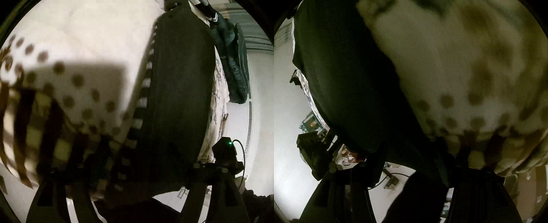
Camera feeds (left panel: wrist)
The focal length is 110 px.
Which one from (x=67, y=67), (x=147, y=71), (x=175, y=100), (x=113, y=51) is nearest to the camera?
(x=67, y=67)

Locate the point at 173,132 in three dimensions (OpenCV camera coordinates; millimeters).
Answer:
(51, 24, 144)

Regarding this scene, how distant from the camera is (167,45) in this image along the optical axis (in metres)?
0.127

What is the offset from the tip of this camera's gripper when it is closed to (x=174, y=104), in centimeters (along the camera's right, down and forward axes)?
(5.2, -5.2, 1.0)

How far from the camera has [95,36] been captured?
75 mm

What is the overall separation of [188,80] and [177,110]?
2.33 inches

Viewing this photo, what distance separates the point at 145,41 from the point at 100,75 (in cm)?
7.8

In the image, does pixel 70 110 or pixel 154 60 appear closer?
pixel 70 110

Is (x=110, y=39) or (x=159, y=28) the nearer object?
(x=110, y=39)

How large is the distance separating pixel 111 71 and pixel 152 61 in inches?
2.17

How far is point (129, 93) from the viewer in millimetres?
107

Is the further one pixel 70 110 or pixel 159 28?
pixel 159 28

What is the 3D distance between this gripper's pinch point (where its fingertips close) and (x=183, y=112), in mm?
84

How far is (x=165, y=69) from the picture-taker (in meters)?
0.128

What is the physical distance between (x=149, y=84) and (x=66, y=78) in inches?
3.41

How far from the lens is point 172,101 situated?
139mm

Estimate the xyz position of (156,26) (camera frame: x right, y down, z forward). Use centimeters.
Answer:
(3.0, -14.0, 11.8)

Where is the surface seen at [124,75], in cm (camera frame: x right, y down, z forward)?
(-1.4, -4.2, 10.1)

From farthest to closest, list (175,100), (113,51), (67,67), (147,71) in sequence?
(175,100)
(147,71)
(113,51)
(67,67)

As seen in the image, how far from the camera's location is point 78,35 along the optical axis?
6.5 centimetres

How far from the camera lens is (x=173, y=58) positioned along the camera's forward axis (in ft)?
0.443

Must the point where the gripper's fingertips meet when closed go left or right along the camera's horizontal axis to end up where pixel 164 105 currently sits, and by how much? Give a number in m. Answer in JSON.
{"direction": "right", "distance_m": 0.035}

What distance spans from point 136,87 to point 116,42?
2.20 inches

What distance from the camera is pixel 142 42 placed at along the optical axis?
0.109 metres

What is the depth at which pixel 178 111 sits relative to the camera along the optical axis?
0.147m

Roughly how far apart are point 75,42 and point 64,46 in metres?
0.011
